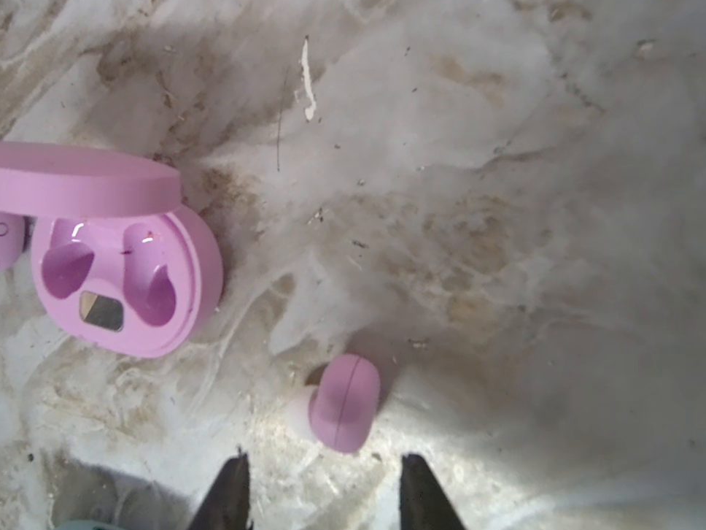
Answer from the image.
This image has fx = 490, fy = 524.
Query: So in this frame, is the gripper off to the right or the left of the lid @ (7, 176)?
Result: right
Query: The spot occupied by the pink charging case @ (124, 252) is where the lid @ (7, 176) needs to end up; what move in the camera's left/right, up/down and forward/back directions gets it there?
Result: right: 0.007 m; down: 0.017 m; forward: 0.038 m
